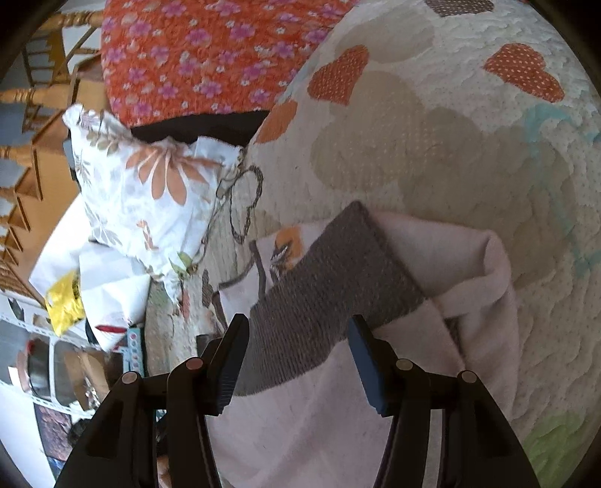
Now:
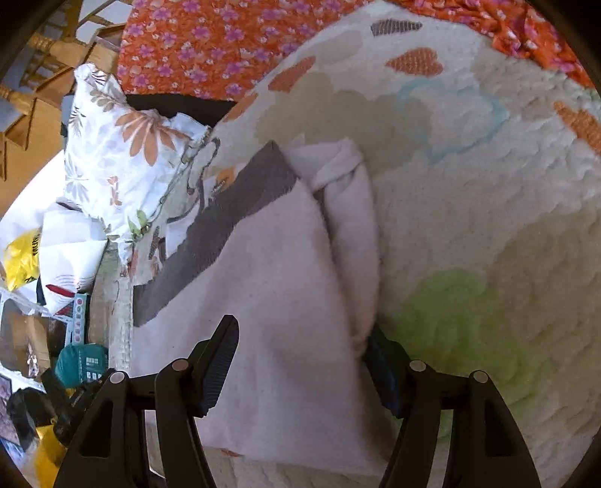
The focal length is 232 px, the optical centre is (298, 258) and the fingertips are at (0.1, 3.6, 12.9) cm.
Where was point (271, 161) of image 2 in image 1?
[365, 243]
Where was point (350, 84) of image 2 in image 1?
[444, 99]
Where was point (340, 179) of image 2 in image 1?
[485, 308]
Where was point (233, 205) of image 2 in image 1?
[319, 301]
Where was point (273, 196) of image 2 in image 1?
[384, 312]
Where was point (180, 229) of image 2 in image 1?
[239, 300]
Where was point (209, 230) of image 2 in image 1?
[287, 326]
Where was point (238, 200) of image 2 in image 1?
[325, 295]
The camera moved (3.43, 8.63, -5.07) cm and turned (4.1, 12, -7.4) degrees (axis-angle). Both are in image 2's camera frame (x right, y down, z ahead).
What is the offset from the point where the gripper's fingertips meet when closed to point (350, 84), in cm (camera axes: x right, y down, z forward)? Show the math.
In image 1: (444, 99)
Lens distortion: too large to triangulate
Estimated depth ≈ 16.9 cm
Right of the camera ≈ 4.9 cm
Down from the camera ≈ -16.4 cm
Offset = (right, down, depth) - fingertips = (4.9, -16.4, 16.9) - (0.1, 3.6, 12.9) = (4.8, -20.0, 4.0) cm
Between the fingers? no
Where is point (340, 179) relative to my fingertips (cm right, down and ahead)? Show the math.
In image 1: (485, 308)
Lens distortion: too large to triangulate
Estimated depth ≈ 13.7 cm
Right of the camera ≈ 2.7 cm
Down from the camera ≈ -4.9 cm
Offset = (right, down, depth) - fingertips = (2.7, -4.9, 13.7) - (0.1, 3.6, 12.9) = (2.6, -8.5, 0.8) cm
Between the fingers? no
